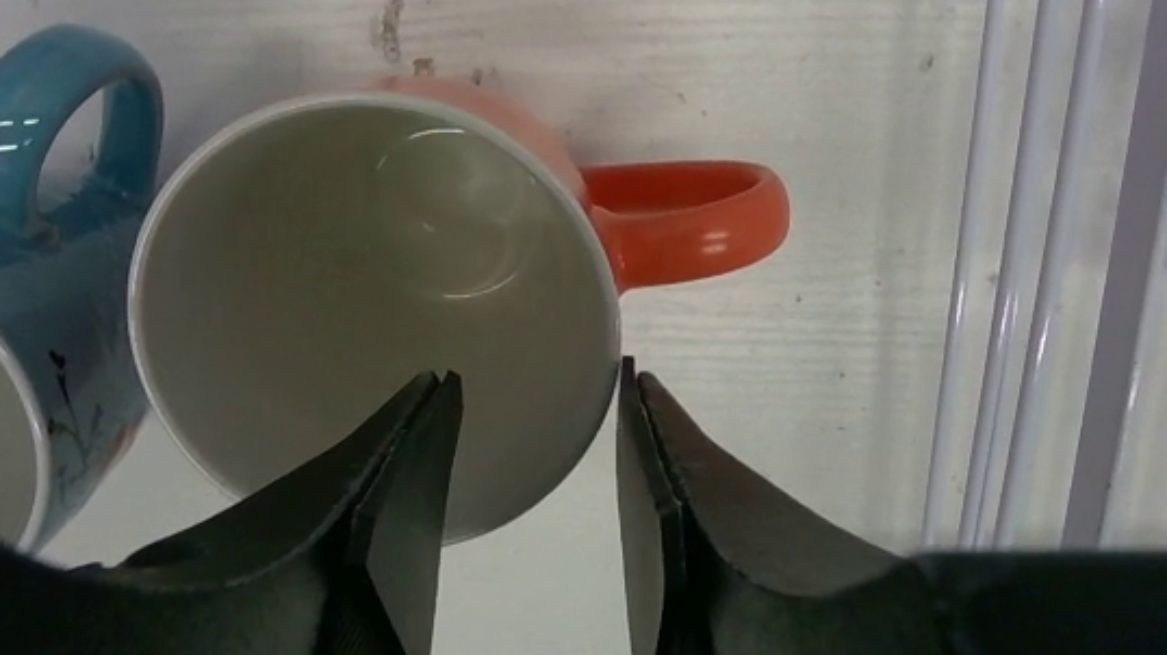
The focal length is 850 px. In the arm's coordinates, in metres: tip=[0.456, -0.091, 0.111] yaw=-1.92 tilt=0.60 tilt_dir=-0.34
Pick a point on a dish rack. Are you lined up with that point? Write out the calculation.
Dish rack: at (1161, 207)
Where the gripper would land if it went straight down: (533, 393)
Gap right in the image: about 0.092 m
Gap up in the image: about 0.043 m
Image right, in the arm's axes = (cos(yaw), sin(yaw)) = (cos(-1.92), sin(-1.92)) = (-0.342, -0.940)
Image up, in the arm's axes = (-sin(yaw), cos(yaw)) = (0.940, -0.342)
Move = gap right * image right + gap up * image up = 0.092 * (-0.342, -0.940) + 0.043 * (0.940, -0.342) = (0.009, -0.101) m
Target = tip + move = (0.456, -0.091) + (0.009, -0.101) = (0.465, -0.192) m
Distance to move = sqrt(0.009^2 + (-0.101)^2) = 0.101 m
Lined up (within 0.02 m)? 0.101 >= 0.02, so no
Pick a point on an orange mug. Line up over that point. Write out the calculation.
Orange mug: at (356, 241)
Where the gripper would land if it went straight down: (533, 393)
Gap right in the image: about -0.044 m
Gap up in the image: about 0.021 m
Image right, in the arm's axes = (cos(yaw), sin(yaw)) = (cos(-1.92), sin(-1.92)) = (-0.342, -0.940)
Image up, in the arm's axes = (-sin(yaw), cos(yaw)) = (0.940, -0.342)
Move = gap right * image right + gap up * image up = -0.044 * (-0.342, -0.940) + 0.021 * (0.940, -0.342) = (0.035, 0.034) m
Target = tip + move = (0.456, -0.091) + (0.035, 0.034) = (0.491, -0.057) m
Distance to move = sqrt(0.035^2 + 0.034^2) = 0.049 m
Lined up before moving (within 0.02 m)? 0.049 >= 0.02, so no
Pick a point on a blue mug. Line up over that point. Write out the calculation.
Blue mug: at (5, 393)
Where the gripper would land if it went straight down: (533, 393)
Gap right in the image: about -0.090 m
Gap up in the image: about 0.007 m
Image right, in the arm's axes = (cos(yaw), sin(yaw)) = (cos(-1.92), sin(-1.92)) = (-0.342, -0.940)
Image up, in the arm's axes = (-sin(yaw), cos(yaw)) = (0.940, -0.342)
Move = gap right * image right + gap up * image up = -0.090 * (-0.342, -0.940) + 0.007 * (0.940, -0.342) = (0.037, 0.082) m
Target = tip + move = (0.456, -0.091) + (0.037, 0.082) = (0.493, -0.009) m
Distance to move = sqrt(0.037^2 + 0.082^2) = 0.090 m
Lined up before moving (within 0.02 m)? 0.090 >= 0.02, so no
